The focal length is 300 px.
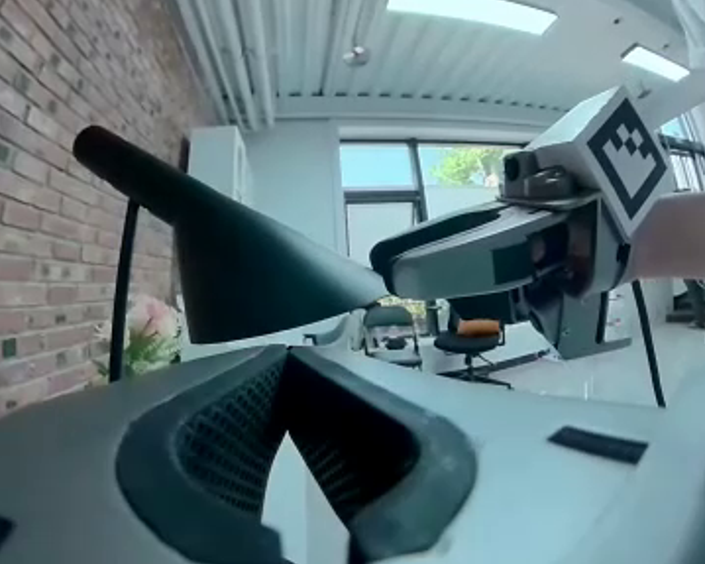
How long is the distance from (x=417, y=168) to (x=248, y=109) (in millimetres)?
2024

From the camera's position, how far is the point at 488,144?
3517 mm

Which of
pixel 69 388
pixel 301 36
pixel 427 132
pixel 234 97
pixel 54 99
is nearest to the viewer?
pixel 54 99

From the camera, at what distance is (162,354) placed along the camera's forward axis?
452mm

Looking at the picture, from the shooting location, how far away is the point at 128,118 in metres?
0.76

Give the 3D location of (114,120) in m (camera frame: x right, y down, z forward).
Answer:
(-0.791, -0.508, 0.685)

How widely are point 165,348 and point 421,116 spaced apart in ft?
10.82

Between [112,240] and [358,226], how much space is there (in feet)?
8.49

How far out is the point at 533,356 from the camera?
10.800ft

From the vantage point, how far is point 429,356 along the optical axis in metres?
2.78

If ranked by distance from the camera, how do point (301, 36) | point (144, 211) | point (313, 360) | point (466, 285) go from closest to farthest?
point (313, 360) → point (466, 285) → point (144, 211) → point (301, 36)

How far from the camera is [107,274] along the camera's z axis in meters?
0.77

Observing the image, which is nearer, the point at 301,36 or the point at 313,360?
the point at 313,360

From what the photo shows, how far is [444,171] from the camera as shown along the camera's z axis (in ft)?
11.10

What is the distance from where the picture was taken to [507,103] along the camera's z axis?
313.5 cm

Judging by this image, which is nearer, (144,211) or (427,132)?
(144,211)

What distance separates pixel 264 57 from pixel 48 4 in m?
1.57

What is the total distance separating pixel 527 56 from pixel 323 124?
2205mm

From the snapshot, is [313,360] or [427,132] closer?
[313,360]

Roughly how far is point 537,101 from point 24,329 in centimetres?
467.2

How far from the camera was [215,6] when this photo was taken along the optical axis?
43.66 inches

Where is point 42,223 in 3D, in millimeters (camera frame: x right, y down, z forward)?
(-720, -89, 458)

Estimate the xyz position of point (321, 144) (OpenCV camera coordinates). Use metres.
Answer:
(-0.283, -1.380, 2.775)
